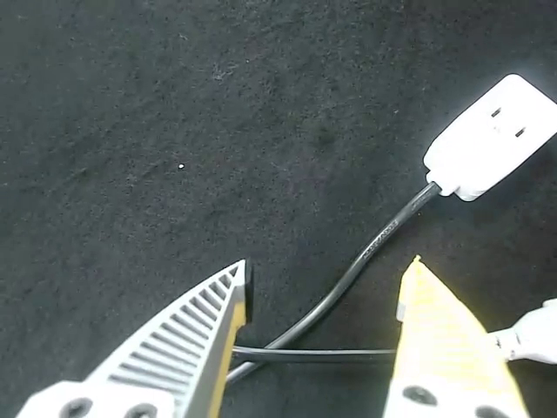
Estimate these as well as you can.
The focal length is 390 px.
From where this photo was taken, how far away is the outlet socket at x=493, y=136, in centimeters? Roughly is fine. 16 centimeters
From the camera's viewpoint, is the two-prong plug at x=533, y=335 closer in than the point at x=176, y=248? yes
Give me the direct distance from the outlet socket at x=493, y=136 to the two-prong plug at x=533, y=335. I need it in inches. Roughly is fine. 3 inches
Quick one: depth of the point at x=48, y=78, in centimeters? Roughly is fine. 21 centimeters
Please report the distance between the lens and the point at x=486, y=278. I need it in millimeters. 159 millimeters
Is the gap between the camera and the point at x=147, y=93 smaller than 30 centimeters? yes
